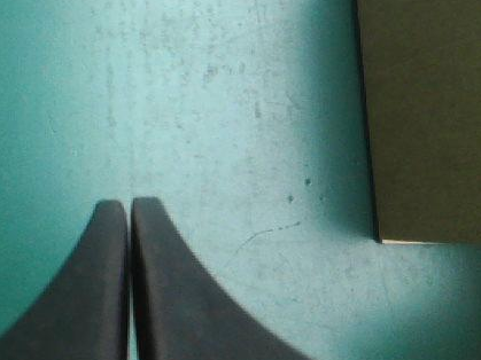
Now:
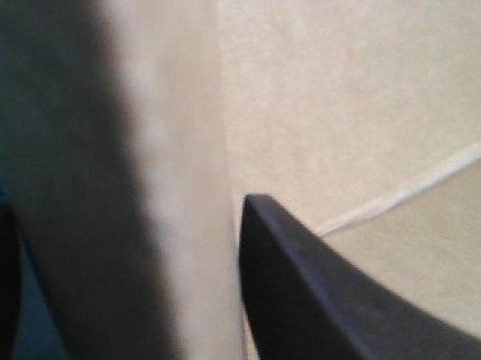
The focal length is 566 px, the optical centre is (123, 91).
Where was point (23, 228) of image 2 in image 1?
on the gripper
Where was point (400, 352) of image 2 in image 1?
on the gripper
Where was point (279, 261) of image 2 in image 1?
on the gripper
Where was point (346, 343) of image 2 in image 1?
on the gripper
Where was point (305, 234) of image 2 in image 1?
on the gripper
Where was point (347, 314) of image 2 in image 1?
on the gripper
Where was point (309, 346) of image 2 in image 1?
on the gripper
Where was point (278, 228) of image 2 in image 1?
on the gripper
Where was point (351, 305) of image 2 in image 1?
on the gripper
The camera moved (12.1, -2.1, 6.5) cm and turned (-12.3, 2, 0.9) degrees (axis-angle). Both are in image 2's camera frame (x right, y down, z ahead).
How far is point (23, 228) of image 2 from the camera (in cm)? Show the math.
Same point in image 1: it moves with the camera, so can't triangulate
Depth ≈ 9.9 cm
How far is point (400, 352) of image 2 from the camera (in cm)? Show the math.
Same point in image 1: it moves with the camera, so can't triangulate
Depth ≈ 6.4 cm
